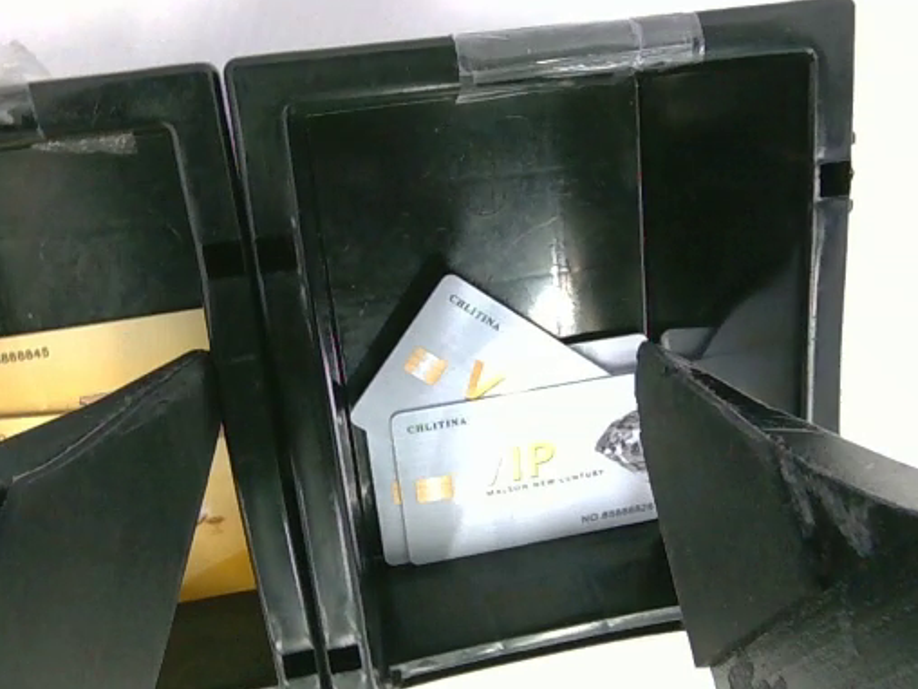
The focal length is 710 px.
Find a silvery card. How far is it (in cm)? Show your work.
Location: (586, 481)
Opposite edges: (508, 395), (533, 541)
Span in the image = √((533 - 508)² + (541 - 395)²) = 148 px
Real span ≈ 4.7 cm
Distance from the camera = focal length × real span / span in the image = 710 × 4.7 / 148 = 22.5 cm
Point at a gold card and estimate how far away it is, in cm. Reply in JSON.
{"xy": [11, 382], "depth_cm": 19.4}
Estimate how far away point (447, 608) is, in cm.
19.1
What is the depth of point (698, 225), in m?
0.18
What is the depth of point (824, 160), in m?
0.14
